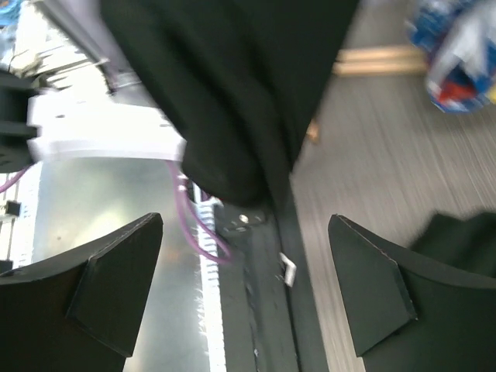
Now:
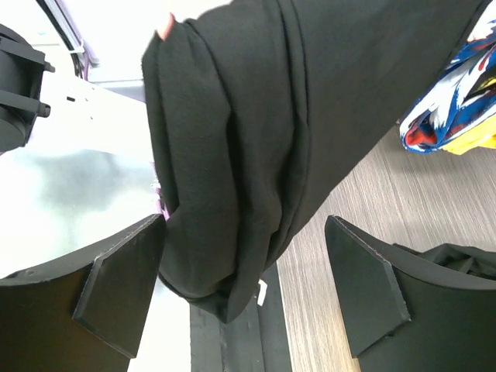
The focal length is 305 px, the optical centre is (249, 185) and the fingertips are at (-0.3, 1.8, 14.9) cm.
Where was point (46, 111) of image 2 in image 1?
[35, 132]
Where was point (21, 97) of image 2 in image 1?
[13, 123]
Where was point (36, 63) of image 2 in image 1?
[24, 91]
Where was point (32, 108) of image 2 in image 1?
[23, 131]
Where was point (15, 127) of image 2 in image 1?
[18, 149]
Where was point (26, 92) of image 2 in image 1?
[22, 117]
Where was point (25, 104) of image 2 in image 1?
[16, 129]
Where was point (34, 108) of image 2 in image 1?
[23, 131]
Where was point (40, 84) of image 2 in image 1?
[27, 109]
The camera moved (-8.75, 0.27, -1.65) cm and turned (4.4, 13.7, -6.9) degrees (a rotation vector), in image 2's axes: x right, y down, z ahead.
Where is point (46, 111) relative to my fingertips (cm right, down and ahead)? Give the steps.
Same point in image 1: (35, 132)
Lens distortion: small
Corrected for the turn = (35, 132) rotated by (-4.4, -13.7, 6.9) degrees = (-84, 111)
Disparity in x = -84 - 46 = -130 px
Pixels from centre = -84 - 249 = -333 px
Depth = (focal length * move right - pixels from centre * move ahead) / disparity = (305 * (-8.75) - (-333) * (-1.65)) / (-130) = (-2668.75 - 549.45) / (-130) = -3218.2 / (-130) = 24.8 cm
Right of the camera: about -16.7 cm
Down from the camera: about -6.1 cm
From the fingertips = (right, down, depth) - fingertips = (-16.7, -6.1, 24.8) - (-0.3, 1.8, 14.9) = (-16.4, -7.9, 9.9) cm
Between the fingers? no
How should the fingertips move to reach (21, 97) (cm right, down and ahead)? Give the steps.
Same point in image 1: (13, 123)
Lens distortion: small
Corrected for the turn = (13, 123) rotated by (-4.4, -13.7, 6.9) degrees = (-115, 95)
Disparity in x = -115 - 21 = -136 px
Pixels from centre = -115 - 249 = -364 px
Depth = (focal length * move right - pixels from centre * move ahead) / disparity = (305 * (-8.75) - (-364) * (-1.65)) / (-136) = (-2668.75 - 600.6) / (-136) = -3269.35 / (-136) = 24.0 cm
Right of the camera: about -18.2 cm
Down from the camera: about -7.1 cm
From the fingertips = (right, down, depth) - fingertips = (-18.2, -7.1, 24.0) - (-0.3, 1.8, 14.9) = (-17.9, -8.9, 9.1) cm
Between the fingers? no
